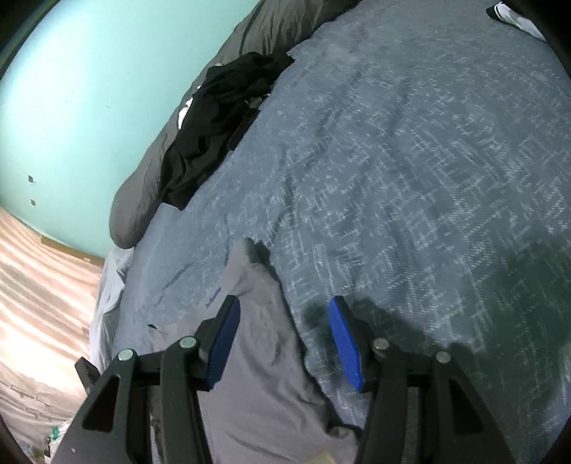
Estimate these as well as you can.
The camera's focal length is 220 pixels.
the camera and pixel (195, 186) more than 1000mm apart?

nope

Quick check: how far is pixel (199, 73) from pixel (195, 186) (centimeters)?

About 68.8cm.

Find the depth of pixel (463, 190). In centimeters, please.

Somewhere near 9.6cm.

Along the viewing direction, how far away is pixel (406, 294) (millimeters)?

Pixel (406, 294) sits about 108mm away.

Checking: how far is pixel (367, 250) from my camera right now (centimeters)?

I'd estimate 13.6cm.

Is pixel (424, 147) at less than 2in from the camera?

nope

